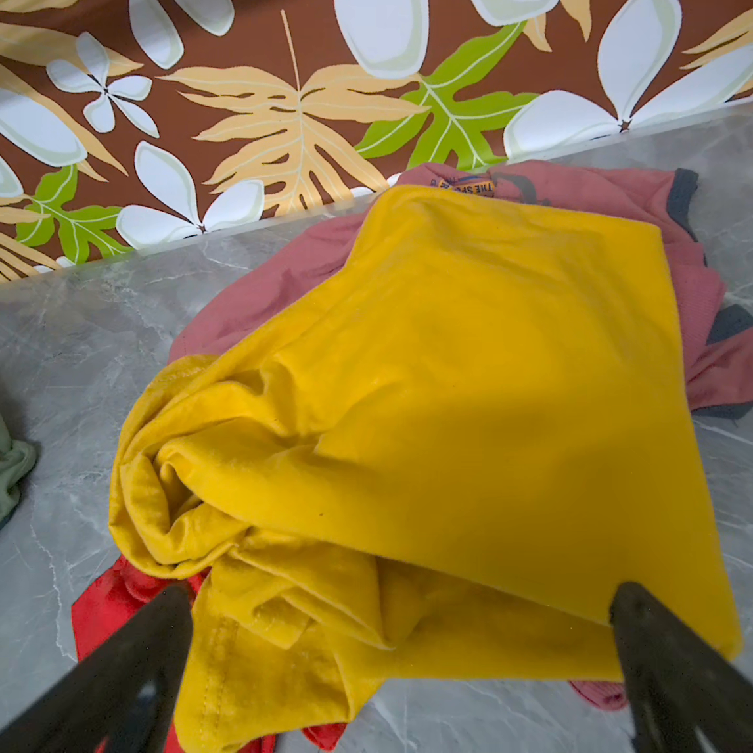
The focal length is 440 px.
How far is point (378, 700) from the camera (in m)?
0.248
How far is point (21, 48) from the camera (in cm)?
41.5
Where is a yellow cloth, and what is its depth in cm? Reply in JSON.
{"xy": [435, 455], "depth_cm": 17.9}
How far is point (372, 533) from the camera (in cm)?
16.3
